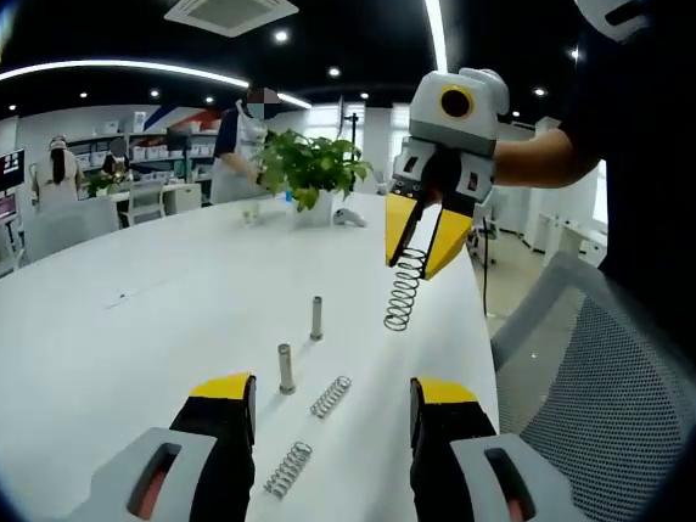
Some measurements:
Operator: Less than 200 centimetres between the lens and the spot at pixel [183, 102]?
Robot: no
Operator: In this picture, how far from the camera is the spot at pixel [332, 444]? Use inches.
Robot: 6.9 inches
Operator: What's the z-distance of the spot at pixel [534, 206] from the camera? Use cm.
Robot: 397.1 centimetres
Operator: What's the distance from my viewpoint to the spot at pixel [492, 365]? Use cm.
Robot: 27.1 centimetres
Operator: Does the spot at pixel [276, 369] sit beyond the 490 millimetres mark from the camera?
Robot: no
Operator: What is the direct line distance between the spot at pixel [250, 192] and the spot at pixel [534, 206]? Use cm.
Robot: 498.8 centimetres
